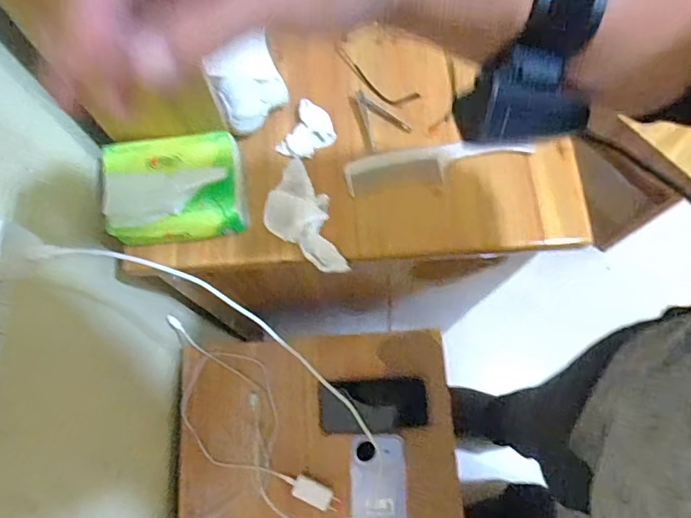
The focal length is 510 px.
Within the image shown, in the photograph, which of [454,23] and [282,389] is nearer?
[454,23]

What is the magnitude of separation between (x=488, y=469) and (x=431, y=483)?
0.524 metres

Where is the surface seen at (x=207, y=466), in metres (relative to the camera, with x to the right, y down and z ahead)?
(-0.198, 0.299, 0.734)

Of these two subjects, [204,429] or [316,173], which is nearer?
[316,173]

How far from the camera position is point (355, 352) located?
29.92 inches

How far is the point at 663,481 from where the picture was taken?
22.2cm

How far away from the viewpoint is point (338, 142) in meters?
0.590

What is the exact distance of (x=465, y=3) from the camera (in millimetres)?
230

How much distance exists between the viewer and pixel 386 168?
22.77 inches

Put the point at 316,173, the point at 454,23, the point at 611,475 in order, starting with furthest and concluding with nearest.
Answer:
the point at 316,173, the point at 611,475, the point at 454,23

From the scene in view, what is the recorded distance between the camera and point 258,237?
21.81 inches

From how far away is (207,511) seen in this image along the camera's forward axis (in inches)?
27.27

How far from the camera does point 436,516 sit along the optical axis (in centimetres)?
71.8

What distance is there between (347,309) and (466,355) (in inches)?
11.95

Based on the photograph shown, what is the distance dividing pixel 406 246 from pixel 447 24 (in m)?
0.328

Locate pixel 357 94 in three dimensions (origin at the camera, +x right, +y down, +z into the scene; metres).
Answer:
(0.014, -0.194, 0.599)

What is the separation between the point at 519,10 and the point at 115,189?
412mm

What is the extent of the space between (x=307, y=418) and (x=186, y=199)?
39.8cm

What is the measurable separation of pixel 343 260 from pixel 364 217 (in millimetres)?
58

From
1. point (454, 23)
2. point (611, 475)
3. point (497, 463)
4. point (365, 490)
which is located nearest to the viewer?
point (454, 23)

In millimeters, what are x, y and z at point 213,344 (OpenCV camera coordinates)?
(-201, 130, 775)

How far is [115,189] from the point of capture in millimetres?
505

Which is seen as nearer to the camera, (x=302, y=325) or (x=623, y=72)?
(x=623, y=72)
